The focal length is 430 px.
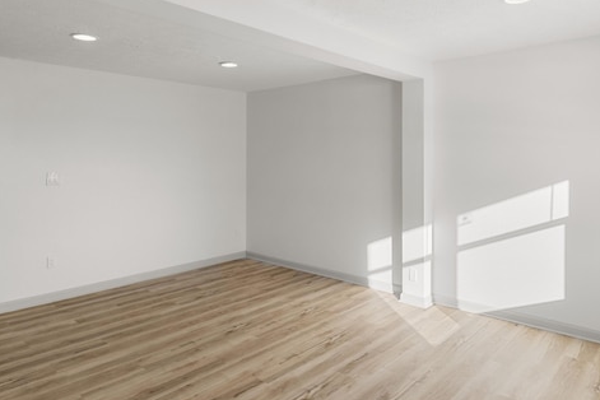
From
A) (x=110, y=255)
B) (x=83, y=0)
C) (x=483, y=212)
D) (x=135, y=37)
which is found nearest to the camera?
(x=83, y=0)

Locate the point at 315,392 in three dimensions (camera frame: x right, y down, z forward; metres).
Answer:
(0.10, 1.20, 2.77)

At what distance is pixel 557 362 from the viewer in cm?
316

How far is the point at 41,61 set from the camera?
4.19 m

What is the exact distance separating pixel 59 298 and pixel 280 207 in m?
2.74

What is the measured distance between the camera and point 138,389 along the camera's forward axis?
2815mm

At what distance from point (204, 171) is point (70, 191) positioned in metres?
1.70

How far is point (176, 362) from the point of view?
3.18 m

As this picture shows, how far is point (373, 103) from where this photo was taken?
15.5ft

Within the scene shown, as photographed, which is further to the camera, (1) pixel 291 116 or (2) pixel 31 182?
(1) pixel 291 116

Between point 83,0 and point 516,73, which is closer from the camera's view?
point 83,0

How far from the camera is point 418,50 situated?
12.2ft

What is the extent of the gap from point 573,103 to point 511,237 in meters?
1.23

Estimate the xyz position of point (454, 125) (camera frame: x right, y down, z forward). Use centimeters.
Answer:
(149, -72, 412)

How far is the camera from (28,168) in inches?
167

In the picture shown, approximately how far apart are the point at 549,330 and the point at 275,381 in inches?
94.8

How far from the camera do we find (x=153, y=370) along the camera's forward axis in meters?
3.06

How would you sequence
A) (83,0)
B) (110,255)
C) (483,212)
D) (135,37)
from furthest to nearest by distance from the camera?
1. (110,255)
2. (483,212)
3. (135,37)
4. (83,0)

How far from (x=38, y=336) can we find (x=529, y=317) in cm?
414

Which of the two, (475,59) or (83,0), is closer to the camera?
(83,0)

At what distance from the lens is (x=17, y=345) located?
344 cm

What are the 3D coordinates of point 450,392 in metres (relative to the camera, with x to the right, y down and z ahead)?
(0.94, 1.21, 2.77)

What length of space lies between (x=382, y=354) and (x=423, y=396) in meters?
0.59
